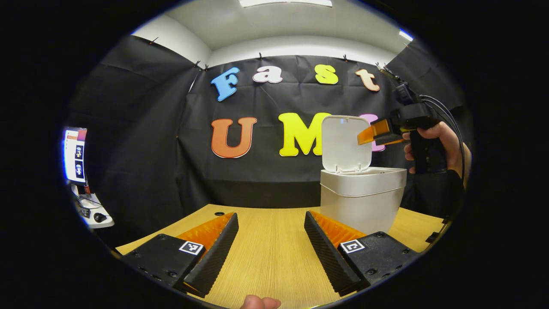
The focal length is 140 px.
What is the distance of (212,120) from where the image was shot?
32.15 inches

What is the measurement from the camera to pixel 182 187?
718 millimetres

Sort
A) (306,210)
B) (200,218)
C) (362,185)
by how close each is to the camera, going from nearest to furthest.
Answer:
(362,185) → (200,218) → (306,210)

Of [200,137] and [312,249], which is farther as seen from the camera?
[200,137]

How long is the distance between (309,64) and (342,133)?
84.3cm

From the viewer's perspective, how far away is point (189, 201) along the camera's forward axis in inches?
29.26

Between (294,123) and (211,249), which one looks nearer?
(211,249)

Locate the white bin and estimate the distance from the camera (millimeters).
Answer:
[363, 195], 210 millimeters

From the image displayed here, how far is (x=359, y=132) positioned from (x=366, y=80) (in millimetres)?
851

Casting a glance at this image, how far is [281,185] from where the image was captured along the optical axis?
2.373 ft

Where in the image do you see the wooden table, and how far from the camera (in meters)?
(266,262), 0.265 meters

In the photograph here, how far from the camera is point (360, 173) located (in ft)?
1.20

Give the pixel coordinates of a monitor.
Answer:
(75, 154)

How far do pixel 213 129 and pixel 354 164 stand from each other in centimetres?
79.3

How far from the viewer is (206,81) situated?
83.3 centimetres

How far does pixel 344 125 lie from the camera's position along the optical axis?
375 millimetres

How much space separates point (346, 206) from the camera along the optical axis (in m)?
0.23

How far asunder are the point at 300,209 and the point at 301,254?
0.38m

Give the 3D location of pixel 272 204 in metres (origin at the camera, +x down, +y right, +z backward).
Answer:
(0.299, -0.003, -0.729)

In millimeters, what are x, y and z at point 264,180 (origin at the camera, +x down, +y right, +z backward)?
(137, -48, -741)

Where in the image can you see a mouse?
(96, 217)
